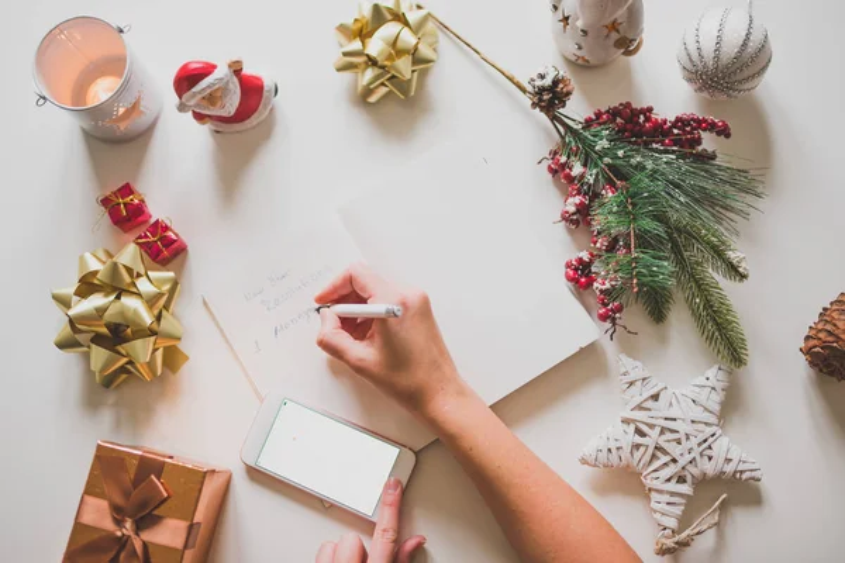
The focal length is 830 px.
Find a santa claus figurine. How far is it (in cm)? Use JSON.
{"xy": [223, 95], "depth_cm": 59.0}
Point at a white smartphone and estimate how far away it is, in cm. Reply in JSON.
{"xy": [324, 455], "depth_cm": 61.1}
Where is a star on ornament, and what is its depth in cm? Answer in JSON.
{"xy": [672, 446], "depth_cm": 58.7}
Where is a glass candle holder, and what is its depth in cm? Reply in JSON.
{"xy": [96, 79], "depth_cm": 62.0}
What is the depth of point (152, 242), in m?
0.616
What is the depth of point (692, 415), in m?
0.593
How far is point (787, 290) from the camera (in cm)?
62.4
